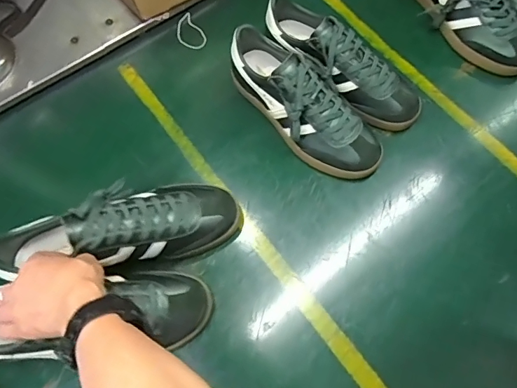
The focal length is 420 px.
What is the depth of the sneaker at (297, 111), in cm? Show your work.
Edges: (238, 28), (368, 176)
Real span across the view ~ 27.8 cm
Span in pixels = sqrt((368 - 238)**2 + (176 - 28)**2) = 197 px
Distance from the camera = focal length * real span / span in pixels = 420 * 27.8 / 197 = 59.3 cm
